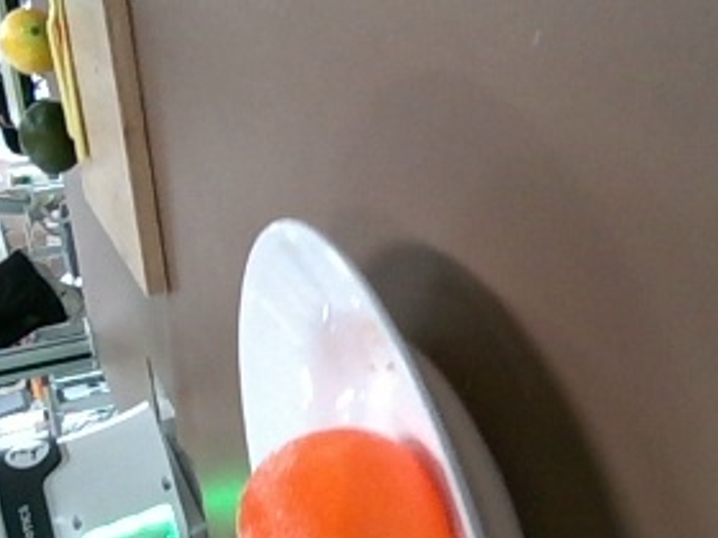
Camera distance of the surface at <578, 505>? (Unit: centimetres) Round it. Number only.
23
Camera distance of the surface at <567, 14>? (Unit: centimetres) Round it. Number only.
20
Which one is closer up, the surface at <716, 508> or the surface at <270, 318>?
surface at <716, 508>
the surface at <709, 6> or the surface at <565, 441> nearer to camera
surface at <709, 6>
